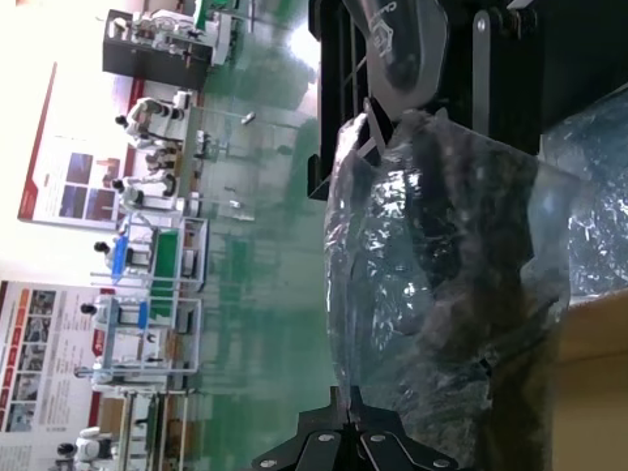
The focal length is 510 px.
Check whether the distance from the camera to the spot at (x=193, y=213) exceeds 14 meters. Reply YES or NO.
NO
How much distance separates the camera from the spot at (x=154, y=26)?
roughly 6.32 meters
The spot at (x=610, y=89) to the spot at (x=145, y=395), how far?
roughly 6.13 meters
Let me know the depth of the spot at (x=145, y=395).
roughly 5.84 meters
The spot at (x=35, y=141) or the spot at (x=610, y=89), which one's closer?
the spot at (x=610, y=89)
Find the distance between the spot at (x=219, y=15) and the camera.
roughly 5.96 meters
